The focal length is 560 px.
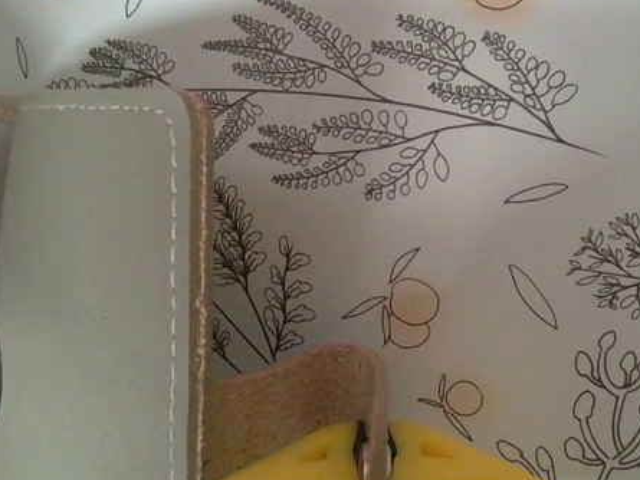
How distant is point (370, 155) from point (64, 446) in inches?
3.02

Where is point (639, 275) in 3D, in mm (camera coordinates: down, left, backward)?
(6, -56, -94)

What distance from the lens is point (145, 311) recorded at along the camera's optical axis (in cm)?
9.6

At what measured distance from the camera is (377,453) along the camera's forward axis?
7.9 cm

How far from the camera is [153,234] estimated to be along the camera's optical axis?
0.307 feet

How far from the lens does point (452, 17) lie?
100 millimetres

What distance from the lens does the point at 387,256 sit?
106 mm

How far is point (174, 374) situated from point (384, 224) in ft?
0.150

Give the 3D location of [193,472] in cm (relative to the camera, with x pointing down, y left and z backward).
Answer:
(4.1, 2.2, -10.0)

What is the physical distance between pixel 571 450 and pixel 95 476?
8.6cm

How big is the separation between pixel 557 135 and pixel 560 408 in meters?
0.049

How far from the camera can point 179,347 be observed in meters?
0.097

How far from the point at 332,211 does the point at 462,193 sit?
0.025 m

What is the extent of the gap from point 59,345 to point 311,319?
45mm

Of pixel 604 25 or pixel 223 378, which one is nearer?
pixel 604 25

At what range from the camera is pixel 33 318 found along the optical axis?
10.3 cm

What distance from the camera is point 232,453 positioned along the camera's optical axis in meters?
0.111

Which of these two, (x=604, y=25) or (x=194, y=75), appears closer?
(x=604, y=25)

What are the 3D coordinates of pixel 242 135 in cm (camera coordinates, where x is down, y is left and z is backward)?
(-2.0, 1.5, -11.2)

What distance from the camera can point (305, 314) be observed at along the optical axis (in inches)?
4.35
